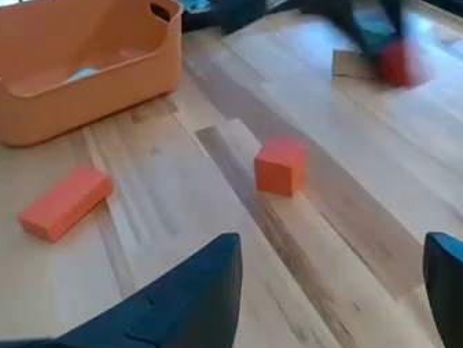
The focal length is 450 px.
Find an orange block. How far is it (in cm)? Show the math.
Position in the image: (84, 187)
Endpoints: (30, 233), (101, 172)
Apparent size = √((101 − 30)² + (233 − 172)²) = 94 px
Actual size ≈ 6.3 cm
Depth = focal length × actual size / apparent size = 450 × 6.3 / 94 = 30.2 cm
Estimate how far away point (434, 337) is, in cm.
24.7
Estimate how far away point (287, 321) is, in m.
0.255
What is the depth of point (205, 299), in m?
0.077
